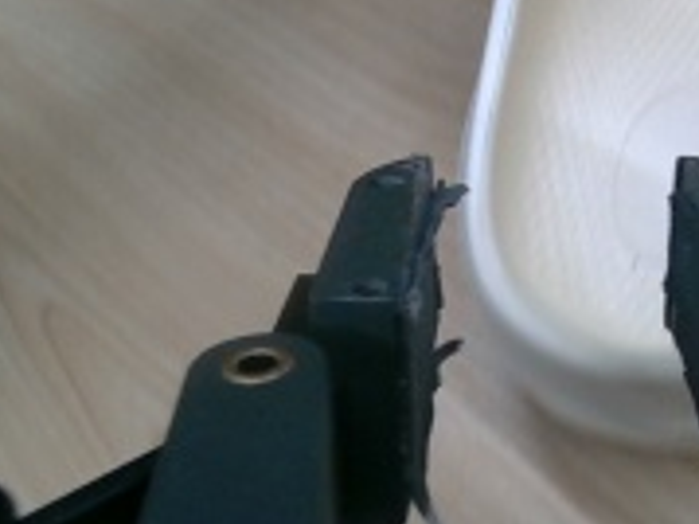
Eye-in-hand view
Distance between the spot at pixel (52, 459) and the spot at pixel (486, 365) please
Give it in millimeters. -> 113 millimeters
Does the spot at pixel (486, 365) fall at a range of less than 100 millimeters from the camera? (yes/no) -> no
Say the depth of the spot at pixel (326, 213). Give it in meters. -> 0.230 meters
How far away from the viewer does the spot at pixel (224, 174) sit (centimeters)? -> 25.1 centimeters
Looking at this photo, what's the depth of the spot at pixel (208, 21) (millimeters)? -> 284 millimeters
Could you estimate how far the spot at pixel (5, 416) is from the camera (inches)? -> 9.5 inches
